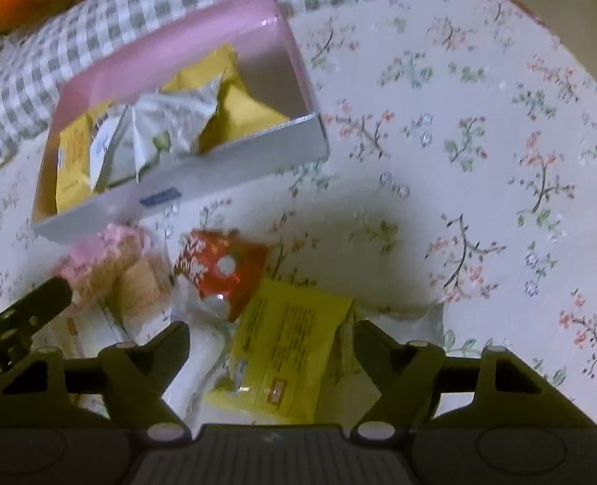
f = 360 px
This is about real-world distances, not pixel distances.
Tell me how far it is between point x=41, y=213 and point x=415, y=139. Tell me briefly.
Straight-line distance, point x=41, y=213 to point x=415, y=139: 308 millimetres.
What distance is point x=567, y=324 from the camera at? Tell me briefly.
In camera coordinates, point x=567, y=324 has a depth of 170 millimetres.
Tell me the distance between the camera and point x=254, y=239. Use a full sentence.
The estimated depth of point x=254, y=239 from the camera is 235 millimetres.
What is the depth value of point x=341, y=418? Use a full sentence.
From where the picture was taken, point x=341, y=418 is about 182 millimetres away.
